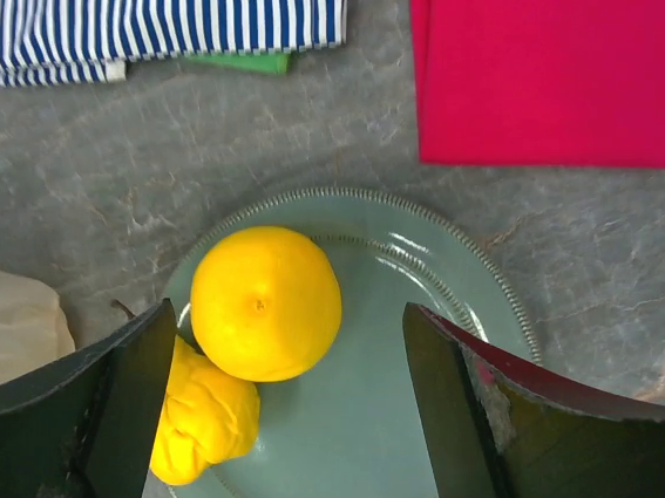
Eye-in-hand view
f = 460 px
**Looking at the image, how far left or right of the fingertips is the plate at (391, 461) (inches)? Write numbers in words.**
Two inches right.

